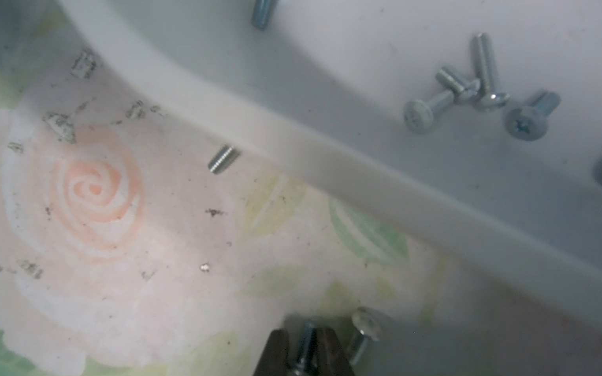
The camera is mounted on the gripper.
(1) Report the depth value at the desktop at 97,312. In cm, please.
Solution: 10.2 centimeters
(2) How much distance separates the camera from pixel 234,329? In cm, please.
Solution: 9.9 centimeters
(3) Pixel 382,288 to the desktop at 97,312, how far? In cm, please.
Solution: 10.9 centimeters
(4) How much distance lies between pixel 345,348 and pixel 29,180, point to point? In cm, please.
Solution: 13.8 centimeters
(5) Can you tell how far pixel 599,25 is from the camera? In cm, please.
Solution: 9.5 centimeters
